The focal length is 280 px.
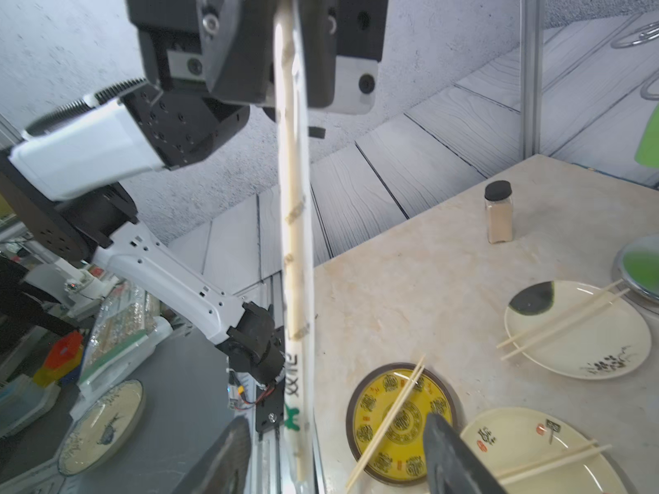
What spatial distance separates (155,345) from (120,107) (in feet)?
2.163

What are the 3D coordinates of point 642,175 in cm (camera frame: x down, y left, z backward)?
(-12.5, -59.1, -51.1)

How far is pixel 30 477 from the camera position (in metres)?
0.543

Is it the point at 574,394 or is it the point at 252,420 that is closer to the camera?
the point at 574,394

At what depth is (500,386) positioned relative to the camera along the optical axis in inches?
13.85

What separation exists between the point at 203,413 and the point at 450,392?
43.9 cm

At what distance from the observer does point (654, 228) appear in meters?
0.423

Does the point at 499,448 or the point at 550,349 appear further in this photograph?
the point at 550,349

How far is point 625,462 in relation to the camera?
10.08 inches

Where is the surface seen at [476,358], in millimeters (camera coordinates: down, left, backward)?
(152, -215, -390)

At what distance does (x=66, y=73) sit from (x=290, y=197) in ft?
2.244

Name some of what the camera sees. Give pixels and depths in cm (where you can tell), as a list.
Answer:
- spice jar (499,213): 49.4 cm
- disposable chopsticks (295,239)

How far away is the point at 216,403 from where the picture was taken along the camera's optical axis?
1.682ft

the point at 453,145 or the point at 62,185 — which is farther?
the point at 453,145

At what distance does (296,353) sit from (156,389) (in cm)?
68.4

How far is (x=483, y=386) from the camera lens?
360mm

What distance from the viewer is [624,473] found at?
251 millimetres

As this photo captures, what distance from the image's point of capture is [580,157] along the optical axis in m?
0.609
